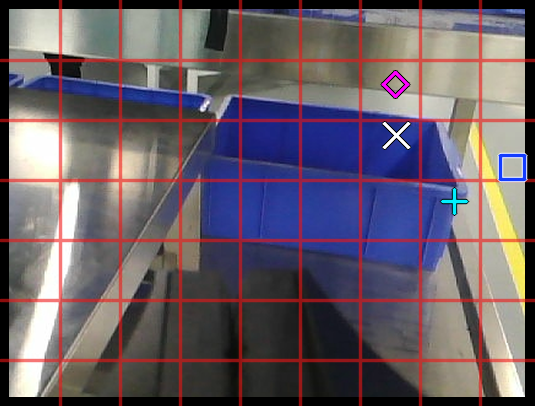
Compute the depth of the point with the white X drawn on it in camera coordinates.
1.277 m

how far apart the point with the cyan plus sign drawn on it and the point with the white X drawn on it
0.309 m

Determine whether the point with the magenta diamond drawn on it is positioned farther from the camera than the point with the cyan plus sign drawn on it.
no

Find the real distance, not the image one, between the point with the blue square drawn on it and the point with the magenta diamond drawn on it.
1.927 m

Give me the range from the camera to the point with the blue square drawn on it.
2.291 m

